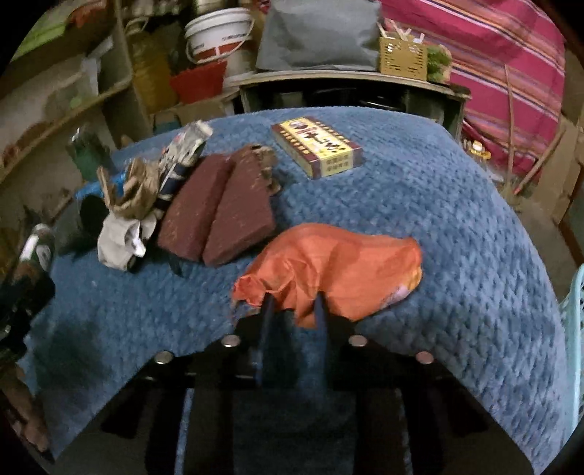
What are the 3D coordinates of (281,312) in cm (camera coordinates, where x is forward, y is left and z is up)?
(12.2, 0.7, -4.1)

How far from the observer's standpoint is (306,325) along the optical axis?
0.114m

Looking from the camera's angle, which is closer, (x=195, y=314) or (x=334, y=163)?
(x=195, y=314)

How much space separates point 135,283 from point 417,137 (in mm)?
357

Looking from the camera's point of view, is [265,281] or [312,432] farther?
[265,281]

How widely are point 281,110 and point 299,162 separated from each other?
193mm

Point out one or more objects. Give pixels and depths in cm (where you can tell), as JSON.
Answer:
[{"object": "yellow printed box", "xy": [318, 146], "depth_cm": 21.3}, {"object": "orange plastic wrapper", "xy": [336, 267], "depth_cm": 12.2}, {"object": "light blue basket", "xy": [575, 329]}]

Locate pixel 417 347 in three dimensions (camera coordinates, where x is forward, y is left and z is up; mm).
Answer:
(95, -66, -57)

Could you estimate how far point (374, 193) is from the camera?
0.182 metres

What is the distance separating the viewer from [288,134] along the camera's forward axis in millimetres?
244

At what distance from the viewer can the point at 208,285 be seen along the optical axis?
14.1cm

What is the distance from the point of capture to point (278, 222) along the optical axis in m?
0.173

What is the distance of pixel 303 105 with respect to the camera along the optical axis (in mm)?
722

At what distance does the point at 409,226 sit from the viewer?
0.495ft

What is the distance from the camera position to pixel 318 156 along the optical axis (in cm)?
20.1

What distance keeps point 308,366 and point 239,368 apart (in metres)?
0.047

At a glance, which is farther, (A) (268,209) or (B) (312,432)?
(A) (268,209)

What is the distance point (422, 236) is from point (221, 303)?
0.145 m
